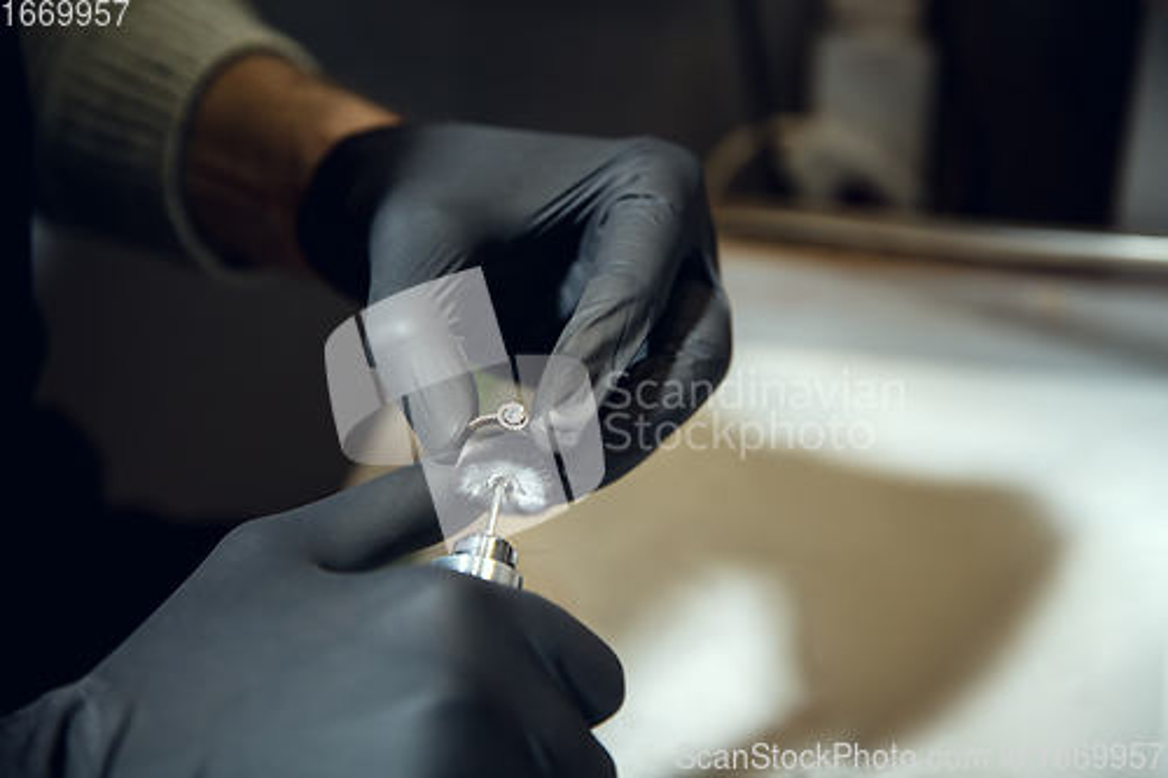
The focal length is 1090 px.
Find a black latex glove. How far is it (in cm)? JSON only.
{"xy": [538, 260], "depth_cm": 35.9}
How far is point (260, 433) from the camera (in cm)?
47.1
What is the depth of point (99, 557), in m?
0.40
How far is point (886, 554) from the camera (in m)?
0.36
